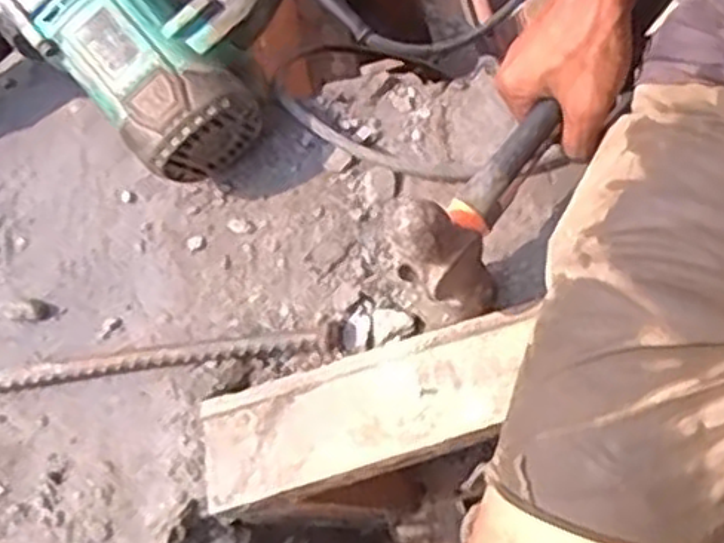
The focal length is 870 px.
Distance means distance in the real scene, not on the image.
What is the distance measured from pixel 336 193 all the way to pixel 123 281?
15.3cm

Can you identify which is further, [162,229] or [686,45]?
[162,229]

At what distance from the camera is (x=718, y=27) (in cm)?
41.9

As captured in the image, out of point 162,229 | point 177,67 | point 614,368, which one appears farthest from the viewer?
point 162,229

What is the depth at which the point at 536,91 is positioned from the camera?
509mm

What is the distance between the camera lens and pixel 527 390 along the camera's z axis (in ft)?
1.487

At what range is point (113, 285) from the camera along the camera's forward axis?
653 millimetres

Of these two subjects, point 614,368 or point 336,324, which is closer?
point 614,368

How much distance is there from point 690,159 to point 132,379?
38.3cm

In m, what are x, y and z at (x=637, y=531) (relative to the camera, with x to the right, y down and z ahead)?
(0.133, 0.125, 0.416)

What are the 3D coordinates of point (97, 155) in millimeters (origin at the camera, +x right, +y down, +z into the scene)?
(-187, -89, 694)

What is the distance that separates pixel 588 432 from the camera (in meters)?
0.421

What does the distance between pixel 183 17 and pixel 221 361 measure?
0.734 feet

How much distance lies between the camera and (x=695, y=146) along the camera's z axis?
426 millimetres

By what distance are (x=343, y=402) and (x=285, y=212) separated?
0.481ft

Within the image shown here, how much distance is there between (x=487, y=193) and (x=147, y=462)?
270 millimetres

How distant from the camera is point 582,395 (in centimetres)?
42.6

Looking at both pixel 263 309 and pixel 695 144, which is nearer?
pixel 695 144

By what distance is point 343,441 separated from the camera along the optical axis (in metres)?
0.554

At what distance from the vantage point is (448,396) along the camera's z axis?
542mm

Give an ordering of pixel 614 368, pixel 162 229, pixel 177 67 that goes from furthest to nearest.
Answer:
pixel 162 229, pixel 177 67, pixel 614 368

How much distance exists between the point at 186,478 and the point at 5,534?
0.114m

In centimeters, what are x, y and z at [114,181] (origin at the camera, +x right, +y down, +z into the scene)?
(-17.0, -6.8, 67.9)
